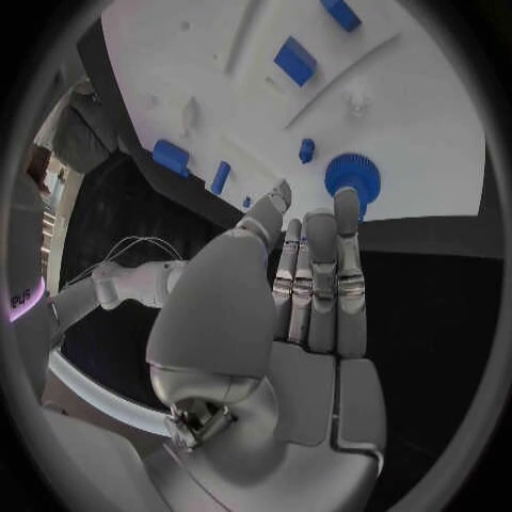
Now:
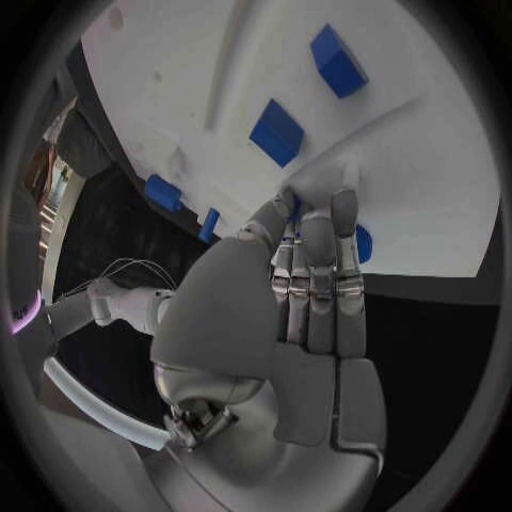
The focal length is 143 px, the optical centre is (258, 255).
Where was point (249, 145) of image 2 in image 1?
[265, 84]
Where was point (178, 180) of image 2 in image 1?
[188, 140]
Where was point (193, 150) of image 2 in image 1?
[208, 99]
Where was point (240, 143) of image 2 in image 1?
[257, 84]
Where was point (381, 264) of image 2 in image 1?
[390, 205]
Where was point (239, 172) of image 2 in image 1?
[254, 114]
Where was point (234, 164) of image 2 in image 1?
[249, 107]
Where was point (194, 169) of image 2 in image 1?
[207, 121]
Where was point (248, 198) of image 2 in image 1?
[260, 145]
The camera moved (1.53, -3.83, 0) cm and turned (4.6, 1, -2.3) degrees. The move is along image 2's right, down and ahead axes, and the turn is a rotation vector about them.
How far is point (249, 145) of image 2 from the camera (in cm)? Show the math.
In image 1: (265, 84)
Lens distortion: too large to triangulate
Estimated depth ~ 8.7 cm
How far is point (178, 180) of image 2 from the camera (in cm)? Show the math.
In image 1: (188, 140)
Lens distortion: too large to triangulate
Estimated depth ~ 18.3 cm
